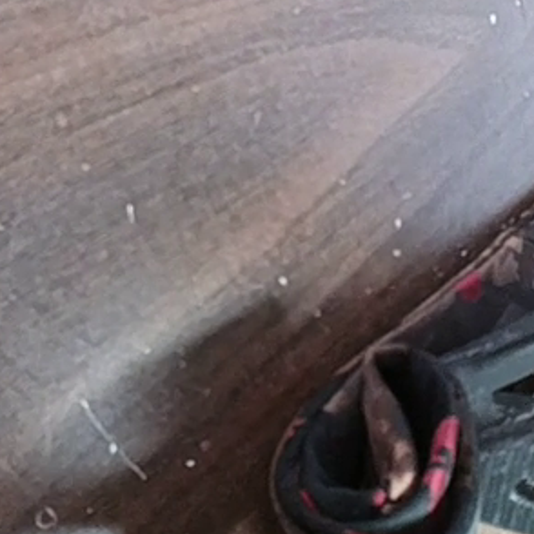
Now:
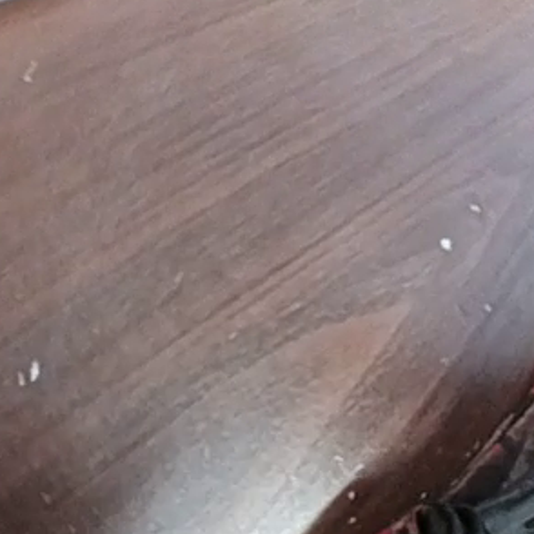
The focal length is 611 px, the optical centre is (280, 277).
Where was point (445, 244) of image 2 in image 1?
[493, 19]
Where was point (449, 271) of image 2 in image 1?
[495, 43]
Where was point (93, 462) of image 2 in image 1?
[124, 91]
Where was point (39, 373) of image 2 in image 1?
out of view
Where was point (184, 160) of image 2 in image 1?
out of view
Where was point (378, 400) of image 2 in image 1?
[429, 133]
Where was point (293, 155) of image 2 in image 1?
out of view
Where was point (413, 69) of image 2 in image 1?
out of view
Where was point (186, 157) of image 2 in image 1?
out of view
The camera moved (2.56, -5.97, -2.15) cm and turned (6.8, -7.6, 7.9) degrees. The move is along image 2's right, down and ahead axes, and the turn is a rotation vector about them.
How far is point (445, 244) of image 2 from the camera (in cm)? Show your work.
Same point in image 1: (493, 19)
Lens distortion: too large to triangulate
Estimated depth: about 19.3 cm
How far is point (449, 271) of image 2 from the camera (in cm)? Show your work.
Same point in image 1: (495, 43)
Lens distortion: too large to triangulate
Estimated depth: about 19.1 cm
